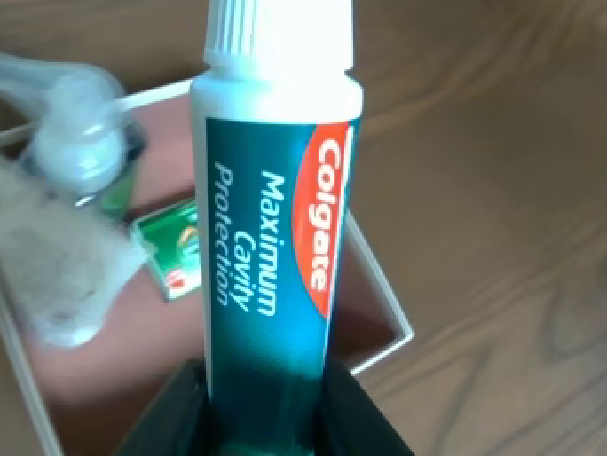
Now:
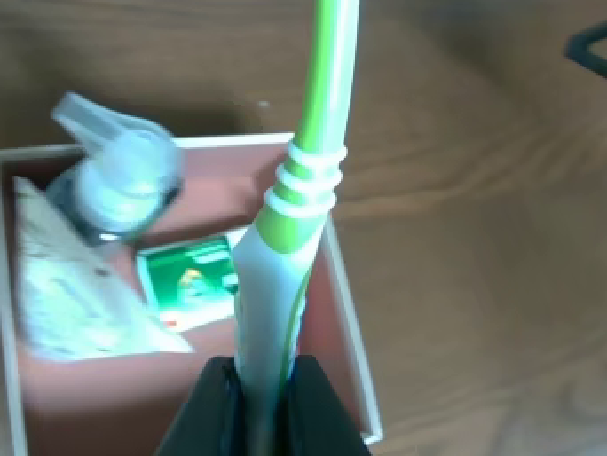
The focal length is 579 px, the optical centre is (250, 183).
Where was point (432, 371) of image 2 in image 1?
[461, 275]
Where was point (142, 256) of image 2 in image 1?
[135, 225]
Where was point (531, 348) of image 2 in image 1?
[559, 229]
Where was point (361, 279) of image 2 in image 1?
[365, 202]
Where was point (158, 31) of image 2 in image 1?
[100, 12]
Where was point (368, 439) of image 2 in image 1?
[401, 342]
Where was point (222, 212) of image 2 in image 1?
hidden
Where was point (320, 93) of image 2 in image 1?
moved
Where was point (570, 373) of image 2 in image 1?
[606, 245]
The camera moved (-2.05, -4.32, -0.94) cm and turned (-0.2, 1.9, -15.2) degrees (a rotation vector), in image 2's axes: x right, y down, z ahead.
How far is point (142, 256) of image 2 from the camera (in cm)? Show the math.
Match in image 1: (135, 225)
Lens distortion: small
Corrected for the turn = (135, 225) rotated by (0.2, -1.9, 15.2) degrees = (108, 189)
Disparity in y = 189 − 256 = -67 px
Pixels from centre = 189 − 183 = 6 px
Depth = (focal length × move down − pixels from centre × move ahead) ÷ disparity = (579 × (-4.32) − 6 × (-0.94)) ÷ (-67) = (-2501.28 − (-5.64)) ÷ (-67) = -2495.64 ÷ (-67) = 37.2 cm
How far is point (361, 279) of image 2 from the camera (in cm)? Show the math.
Match in image 1: (365, 202)
Lens distortion: small
Corrected for the turn = (365, 202) rotated by (0.2, -1.9, 15.2) degrees = (337, 227)
Disparity in y = 227 − 279 = -52 px
Pixels from centre = 227 − 183 = 44 px
Depth = (focal length × move down − pixels from centre × move ahead) ÷ disparity = (579 × (-4.32) − 44 × (-0.94)) ÷ (-52) = (-2501.28 − (-41.36)) ÷ (-52) = -2459.92 ÷ (-52) = 47.3 cm
